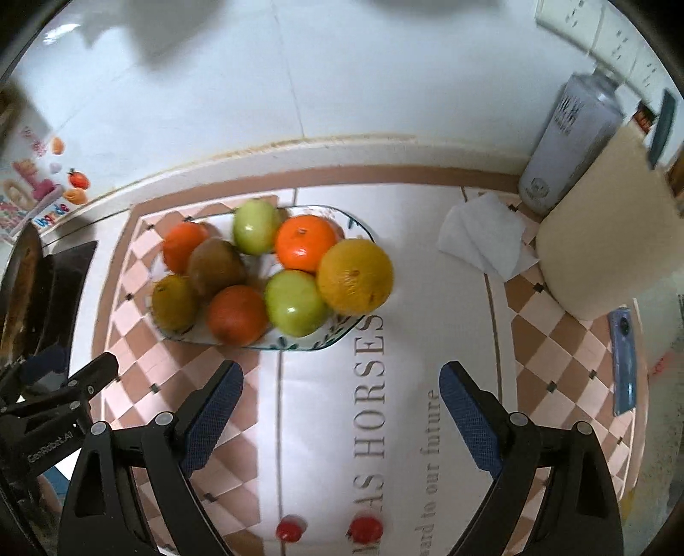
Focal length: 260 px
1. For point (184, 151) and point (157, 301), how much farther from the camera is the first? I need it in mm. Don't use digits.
seventy-nine millimetres
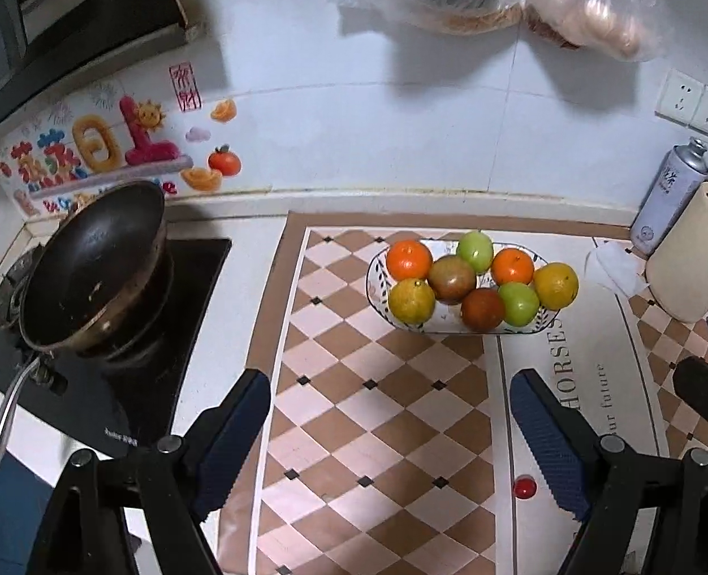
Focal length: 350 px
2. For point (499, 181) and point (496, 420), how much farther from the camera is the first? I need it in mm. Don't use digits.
one hundred fifty-four millimetres
